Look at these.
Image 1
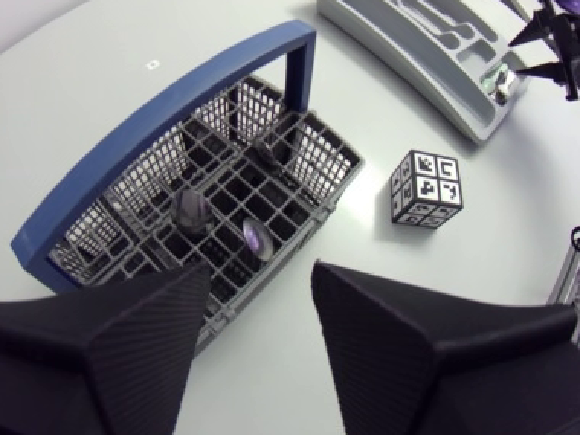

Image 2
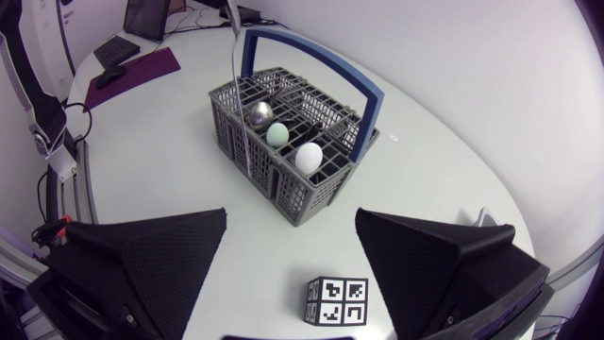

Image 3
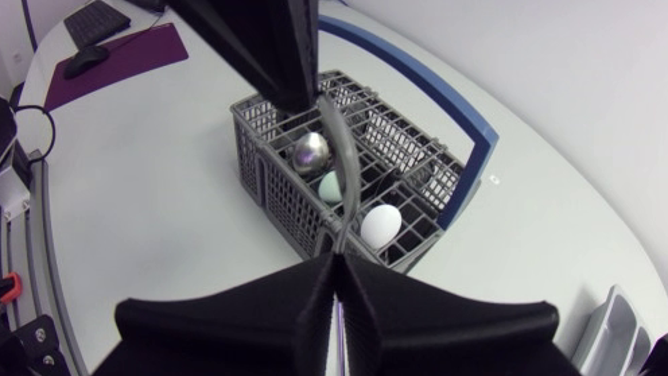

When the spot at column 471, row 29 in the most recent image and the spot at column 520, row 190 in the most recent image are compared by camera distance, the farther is the spot at column 471, row 29 in the most recent image.
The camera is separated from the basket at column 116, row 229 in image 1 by 217 millimeters.
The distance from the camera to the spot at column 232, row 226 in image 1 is 230 millimeters.
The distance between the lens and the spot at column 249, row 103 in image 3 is 292 millimeters.
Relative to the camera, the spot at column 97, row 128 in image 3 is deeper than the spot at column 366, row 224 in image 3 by 191 millimeters.
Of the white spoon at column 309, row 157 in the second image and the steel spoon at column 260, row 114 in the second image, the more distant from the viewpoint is the steel spoon.
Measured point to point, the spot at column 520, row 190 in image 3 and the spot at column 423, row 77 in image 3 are 383 millimeters apart.
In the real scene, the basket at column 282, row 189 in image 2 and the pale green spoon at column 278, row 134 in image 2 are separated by 79 millimeters, point to point.
